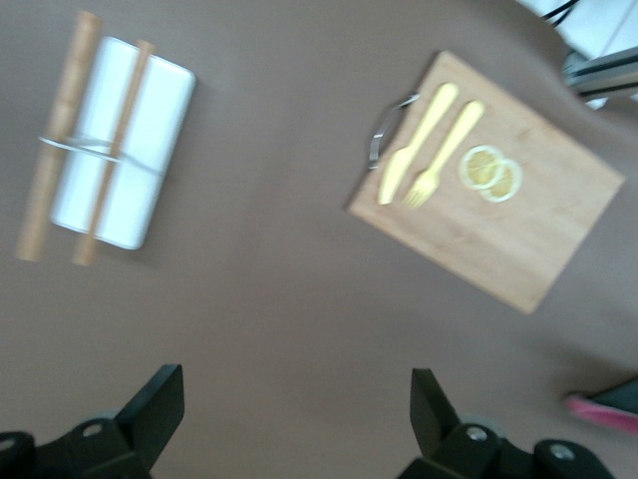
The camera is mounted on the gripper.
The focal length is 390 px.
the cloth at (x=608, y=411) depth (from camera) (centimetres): 63
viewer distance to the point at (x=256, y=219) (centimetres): 53
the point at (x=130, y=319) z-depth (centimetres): 54
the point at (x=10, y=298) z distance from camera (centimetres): 51
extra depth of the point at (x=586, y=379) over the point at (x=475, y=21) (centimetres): 16
